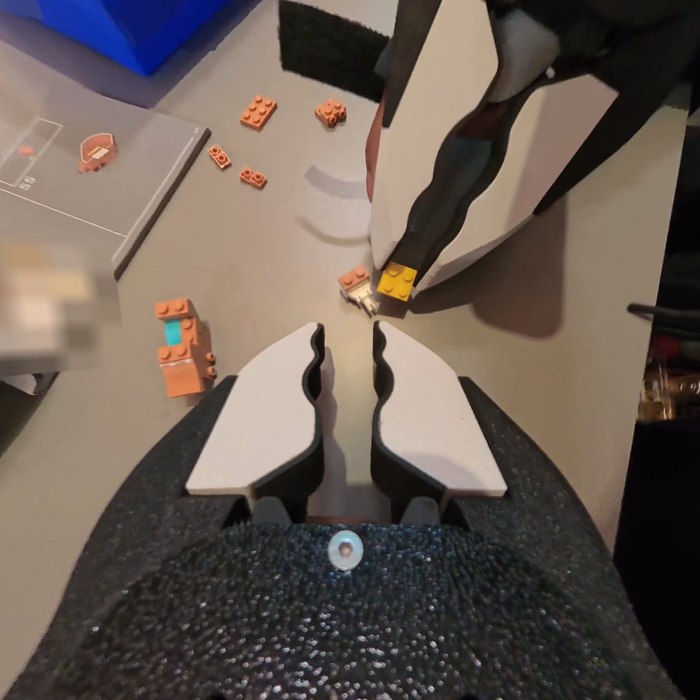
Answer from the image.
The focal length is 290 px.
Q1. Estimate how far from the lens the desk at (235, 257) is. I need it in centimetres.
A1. Around 18.1 centimetres.

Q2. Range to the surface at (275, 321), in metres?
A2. Around 0.170 metres.

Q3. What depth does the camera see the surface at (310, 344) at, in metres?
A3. Roughly 0.109 metres from the viewpoint.

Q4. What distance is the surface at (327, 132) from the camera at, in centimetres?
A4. 20.1 centimetres, roughly.

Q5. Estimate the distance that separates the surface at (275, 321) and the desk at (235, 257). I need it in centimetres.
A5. Around 5.0 centimetres, point to point.

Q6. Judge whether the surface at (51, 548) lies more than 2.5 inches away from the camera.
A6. Yes.

